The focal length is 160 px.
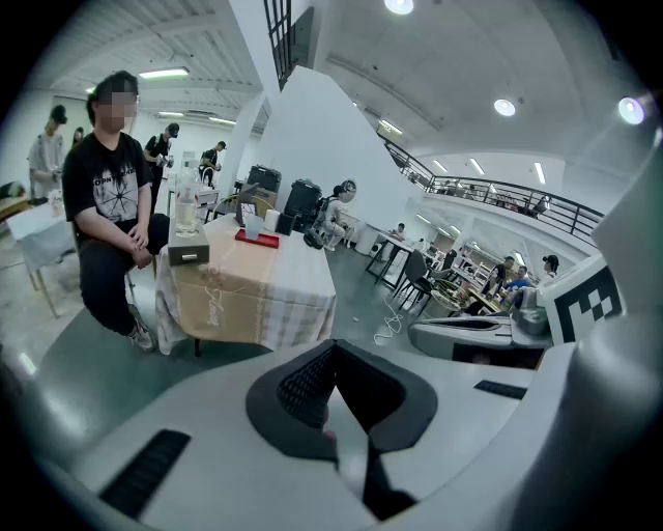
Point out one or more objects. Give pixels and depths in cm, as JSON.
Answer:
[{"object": "distant cup", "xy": [252, 226], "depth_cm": 63.0}]

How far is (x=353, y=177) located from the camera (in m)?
3.340

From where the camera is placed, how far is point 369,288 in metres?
2.239

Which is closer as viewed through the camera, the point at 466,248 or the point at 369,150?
the point at 369,150

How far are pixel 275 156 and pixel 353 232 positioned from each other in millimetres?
2414

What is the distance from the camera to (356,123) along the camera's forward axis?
2764 millimetres

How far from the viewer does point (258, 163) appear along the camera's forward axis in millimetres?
2611

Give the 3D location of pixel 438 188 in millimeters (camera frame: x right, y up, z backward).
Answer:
(3625, 2614, -4455)

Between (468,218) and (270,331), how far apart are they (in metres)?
5.481

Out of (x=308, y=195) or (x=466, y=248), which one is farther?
(x=466, y=248)

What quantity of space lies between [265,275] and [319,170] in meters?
3.295

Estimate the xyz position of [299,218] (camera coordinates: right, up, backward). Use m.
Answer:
(-0.642, 0.893, -2.923)

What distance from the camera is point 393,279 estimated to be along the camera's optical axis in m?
2.851

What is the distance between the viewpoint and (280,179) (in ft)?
8.717

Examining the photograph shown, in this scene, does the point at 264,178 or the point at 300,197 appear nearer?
the point at 264,178

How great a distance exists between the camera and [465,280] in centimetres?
327.6

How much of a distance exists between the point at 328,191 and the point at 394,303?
8.805 feet

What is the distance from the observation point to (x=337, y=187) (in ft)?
8.684
